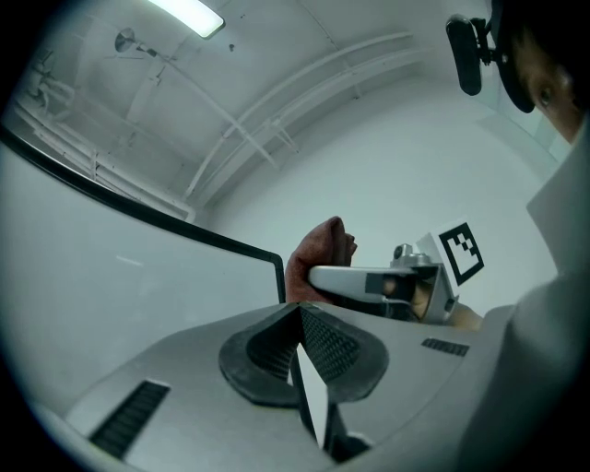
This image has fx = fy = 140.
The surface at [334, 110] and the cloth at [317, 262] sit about 218.5 centimetres from each other.
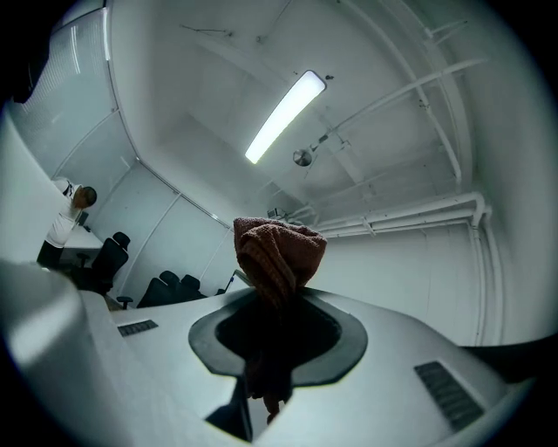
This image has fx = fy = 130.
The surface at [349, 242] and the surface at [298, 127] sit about 195.0 centimetres from each other.
